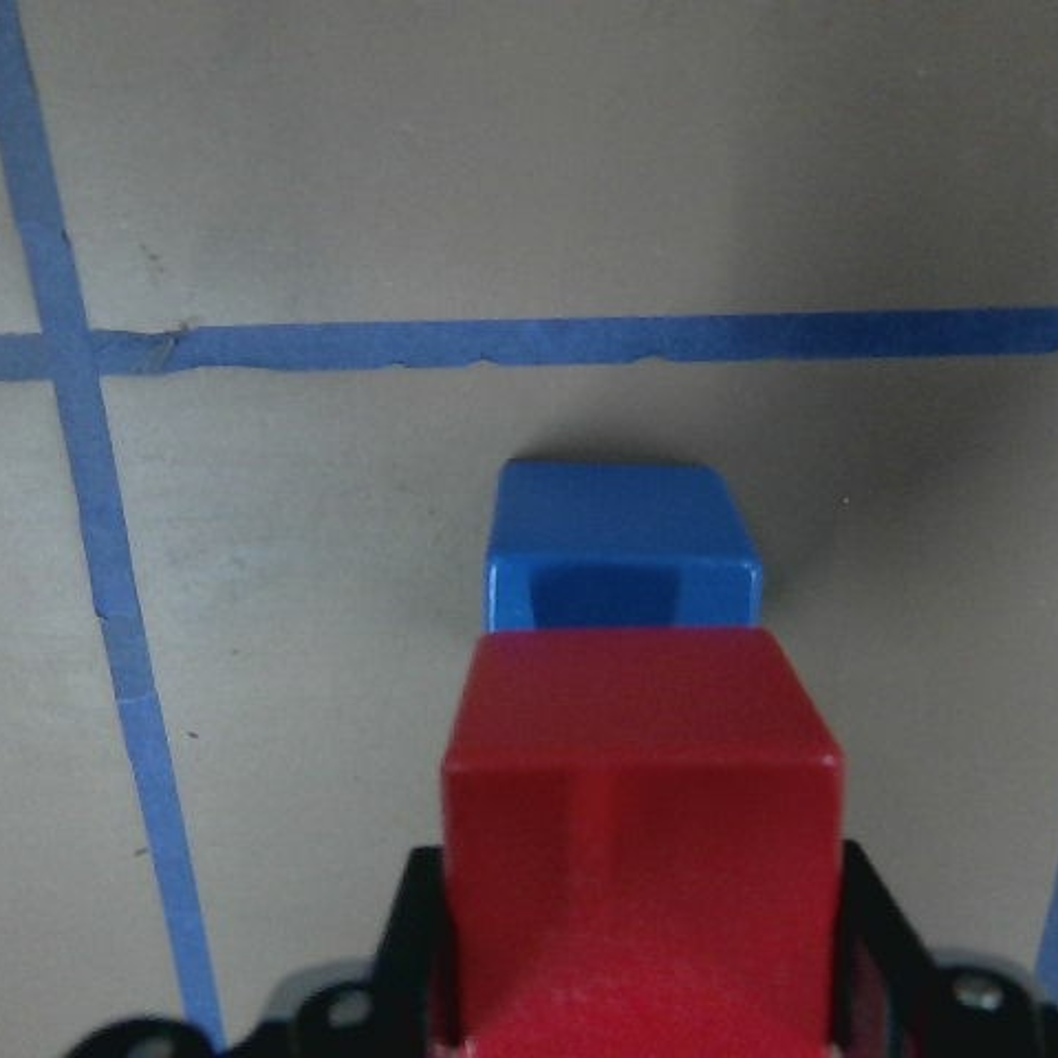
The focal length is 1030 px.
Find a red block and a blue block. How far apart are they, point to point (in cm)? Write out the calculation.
Red block: pixel (642, 776), depth ~ 13.0 cm
Blue block: pixel (598, 545), depth ~ 18.4 cm
Difference across the image ~ 2.9 cm
Depth difference = 18.4 - 13.0 = 5.4 cm
Distance = sqrt(difference across the image**2 + depth difference**2) = sqrt(2.9**2 + 5.4**2) = 6.1 cm
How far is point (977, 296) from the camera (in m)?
0.211
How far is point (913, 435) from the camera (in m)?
0.222
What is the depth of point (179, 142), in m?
0.198
